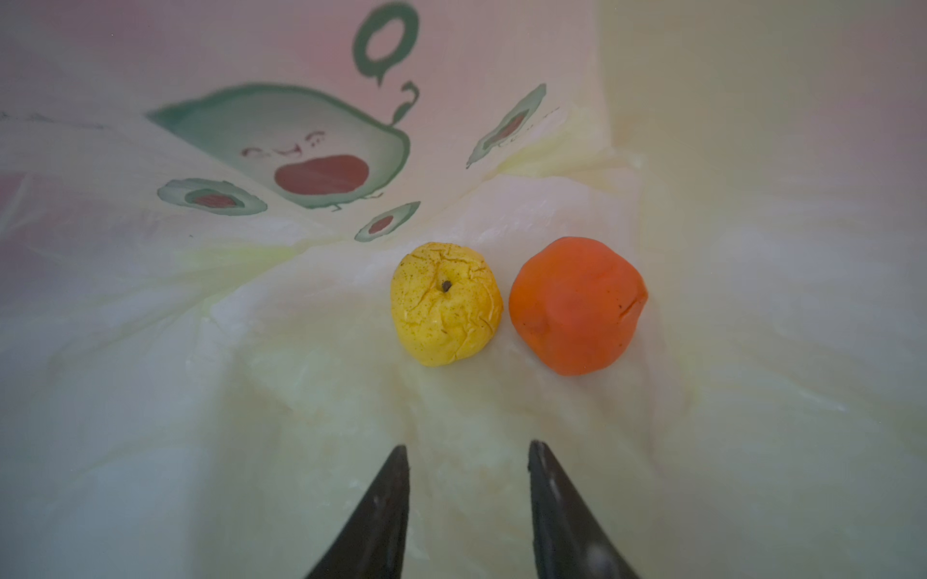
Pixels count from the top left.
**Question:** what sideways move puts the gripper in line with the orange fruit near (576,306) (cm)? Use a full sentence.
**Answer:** Lining my fingers up with the orange fruit near (576,306) takes a sideways move of 5.7 centimeters to the right.

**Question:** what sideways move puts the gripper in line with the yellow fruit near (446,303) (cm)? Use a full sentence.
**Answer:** Lining my fingers up with the yellow fruit near (446,303) takes a sideways move of 1.2 centimeters to the left.

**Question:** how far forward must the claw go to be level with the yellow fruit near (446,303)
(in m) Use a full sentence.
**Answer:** The approach-axis offset between the TCP and the yellow fruit near (446,303) is 0.097 meters.

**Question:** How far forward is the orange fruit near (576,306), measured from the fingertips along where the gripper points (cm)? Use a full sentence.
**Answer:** The gripper's remaining advance to be level with the orange fruit near (576,306) is 8.6 centimeters.

